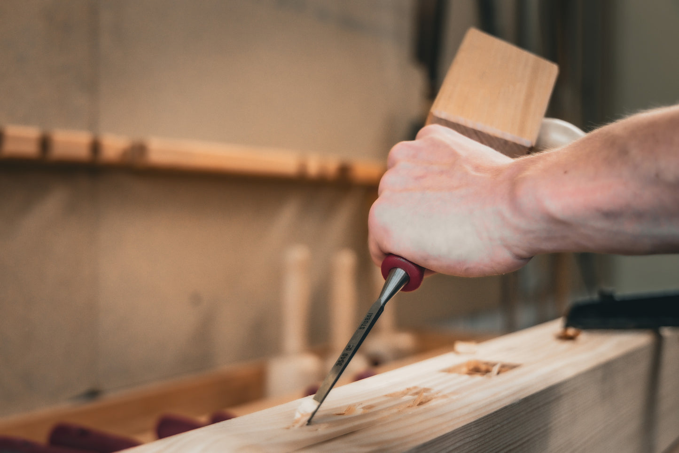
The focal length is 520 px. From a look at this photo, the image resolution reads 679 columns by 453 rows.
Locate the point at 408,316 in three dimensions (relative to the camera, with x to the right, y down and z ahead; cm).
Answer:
(19, 25, 143)

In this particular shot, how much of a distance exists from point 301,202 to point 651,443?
81 centimetres

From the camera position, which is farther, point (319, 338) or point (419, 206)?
point (319, 338)

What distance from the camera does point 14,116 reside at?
2.43ft

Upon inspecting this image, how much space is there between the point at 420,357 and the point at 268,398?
0.35 metres

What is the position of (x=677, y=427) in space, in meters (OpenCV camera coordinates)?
(0.38, 0.23, 0.59)

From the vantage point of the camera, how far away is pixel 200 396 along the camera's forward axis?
951mm

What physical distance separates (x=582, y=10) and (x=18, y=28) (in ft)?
5.59

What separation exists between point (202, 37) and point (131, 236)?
39cm

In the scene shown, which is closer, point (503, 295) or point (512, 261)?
point (512, 261)

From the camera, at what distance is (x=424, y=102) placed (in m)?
1.48

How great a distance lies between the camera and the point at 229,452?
0.85 feet

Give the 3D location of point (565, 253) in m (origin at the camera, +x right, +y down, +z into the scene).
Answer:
(0.77, 0.09, 1.75)

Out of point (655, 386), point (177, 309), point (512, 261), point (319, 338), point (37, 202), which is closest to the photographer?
point (512, 261)

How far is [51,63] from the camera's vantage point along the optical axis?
30.5 inches

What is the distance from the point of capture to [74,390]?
82cm

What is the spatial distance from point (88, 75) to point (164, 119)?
0.46 ft

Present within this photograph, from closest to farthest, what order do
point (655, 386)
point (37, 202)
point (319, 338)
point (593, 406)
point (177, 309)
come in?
1. point (593, 406)
2. point (655, 386)
3. point (37, 202)
4. point (177, 309)
5. point (319, 338)

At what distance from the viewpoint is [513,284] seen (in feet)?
5.27

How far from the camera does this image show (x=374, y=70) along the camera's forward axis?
1.36m

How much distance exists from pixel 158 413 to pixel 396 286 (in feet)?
2.29

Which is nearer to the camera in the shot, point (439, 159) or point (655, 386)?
point (439, 159)

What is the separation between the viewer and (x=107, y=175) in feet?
2.76
